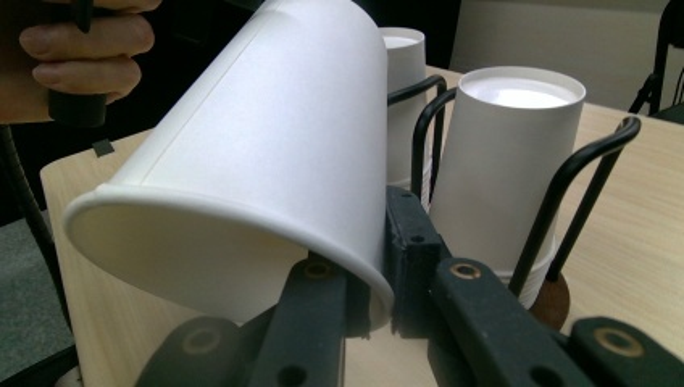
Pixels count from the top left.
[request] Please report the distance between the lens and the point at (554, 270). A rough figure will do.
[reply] About 23 cm from the camera.
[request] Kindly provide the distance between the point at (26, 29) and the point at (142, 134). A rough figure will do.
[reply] Roughly 35 cm.
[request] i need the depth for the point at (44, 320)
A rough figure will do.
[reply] 105 cm or so.
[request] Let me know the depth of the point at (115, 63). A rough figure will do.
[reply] 19 cm.
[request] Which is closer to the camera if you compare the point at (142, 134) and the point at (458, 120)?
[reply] It's the point at (458, 120).
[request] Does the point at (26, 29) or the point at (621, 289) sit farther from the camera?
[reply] The point at (621, 289) is the more distant one.
